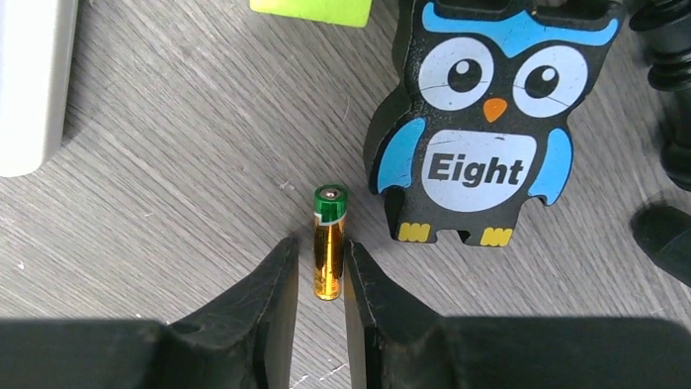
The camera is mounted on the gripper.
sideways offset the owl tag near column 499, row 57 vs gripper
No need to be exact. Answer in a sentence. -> The left/right gap between the gripper fingers and the owl tag near column 499, row 57 measures 4 cm to the right.
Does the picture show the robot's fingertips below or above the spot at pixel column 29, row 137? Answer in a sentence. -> The robot's fingertips appear below the spot at pixel column 29, row 137 in the picture.
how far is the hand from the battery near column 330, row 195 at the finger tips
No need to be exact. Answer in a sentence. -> From the fingertips, the distance to the battery near column 330, row 195 comes to 2 cm.
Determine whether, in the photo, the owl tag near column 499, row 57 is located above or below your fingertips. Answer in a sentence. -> The owl tag near column 499, row 57 appears above the fingertips in the photo.
